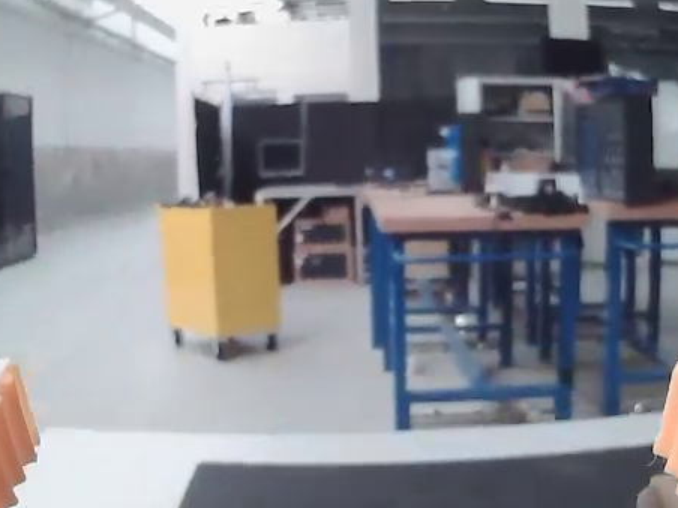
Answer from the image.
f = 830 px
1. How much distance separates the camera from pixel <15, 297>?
24.5 feet from the camera.
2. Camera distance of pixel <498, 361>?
I'd say 15.7 feet.
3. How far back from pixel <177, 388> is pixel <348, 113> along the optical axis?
Close to 11.3 feet.
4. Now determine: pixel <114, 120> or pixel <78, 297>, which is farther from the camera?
Pixel <114, 120>, I'd say.
